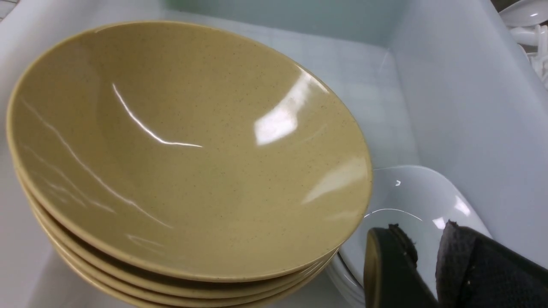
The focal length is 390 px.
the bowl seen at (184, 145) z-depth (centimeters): 33.1
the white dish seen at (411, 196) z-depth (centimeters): 36.7
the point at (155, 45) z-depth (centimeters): 30.3
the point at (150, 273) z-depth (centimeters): 17.7
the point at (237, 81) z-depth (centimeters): 33.5
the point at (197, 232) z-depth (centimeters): 28.8
